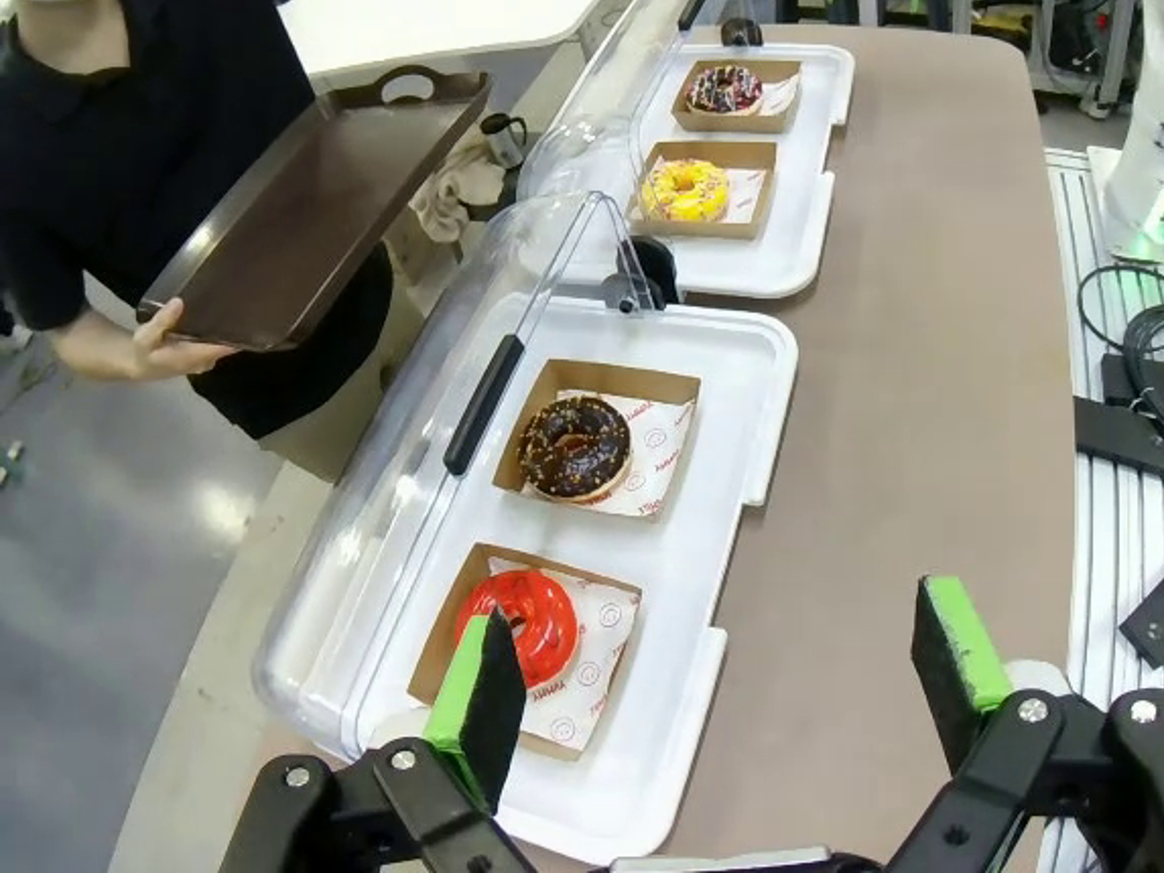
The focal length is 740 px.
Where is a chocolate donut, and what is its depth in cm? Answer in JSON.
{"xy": [575, 447], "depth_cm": 58.6}
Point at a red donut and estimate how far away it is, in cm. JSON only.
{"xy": [535, 603], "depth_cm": 50.5}
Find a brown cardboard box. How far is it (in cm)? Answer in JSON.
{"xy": [768, 72], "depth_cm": 87.3}
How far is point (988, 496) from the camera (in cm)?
52.4
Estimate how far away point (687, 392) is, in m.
0.610
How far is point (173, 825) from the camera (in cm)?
123.0
